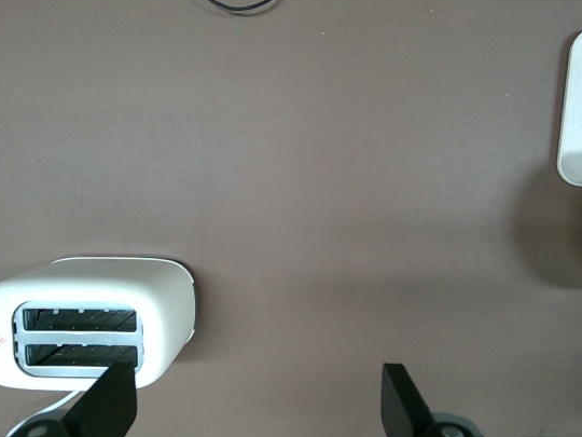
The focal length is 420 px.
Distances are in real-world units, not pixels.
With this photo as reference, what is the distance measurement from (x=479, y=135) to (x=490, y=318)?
10.72 inches

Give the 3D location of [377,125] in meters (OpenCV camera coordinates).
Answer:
(0.125, -0.133, 0.606)

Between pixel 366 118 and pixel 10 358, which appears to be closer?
pixel 10 358

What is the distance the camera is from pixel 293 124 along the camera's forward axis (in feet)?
1.98

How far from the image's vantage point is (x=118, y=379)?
0.14 meters

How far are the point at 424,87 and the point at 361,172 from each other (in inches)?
5.85

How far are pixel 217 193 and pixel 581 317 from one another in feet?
1.89

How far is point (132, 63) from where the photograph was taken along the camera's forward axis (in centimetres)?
59.7

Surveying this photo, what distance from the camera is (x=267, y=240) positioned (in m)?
0.61

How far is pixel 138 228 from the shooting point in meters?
0.61

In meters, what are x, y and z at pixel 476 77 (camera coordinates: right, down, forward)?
(0.266, -0.202, 0.604)

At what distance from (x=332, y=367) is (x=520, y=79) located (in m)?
0.50

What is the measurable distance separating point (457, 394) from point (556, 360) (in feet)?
0.52

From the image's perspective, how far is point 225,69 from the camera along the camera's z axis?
0.60 metres

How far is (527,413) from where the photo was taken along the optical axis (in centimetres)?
63.3

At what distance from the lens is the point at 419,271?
61.9 cm

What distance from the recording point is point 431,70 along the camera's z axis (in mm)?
602

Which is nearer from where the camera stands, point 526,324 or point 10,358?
point 10,358

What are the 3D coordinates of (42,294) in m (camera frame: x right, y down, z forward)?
(-0.279, 0.085, 0.459)

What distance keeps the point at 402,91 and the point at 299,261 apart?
0.29m

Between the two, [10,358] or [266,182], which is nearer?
[10,358]
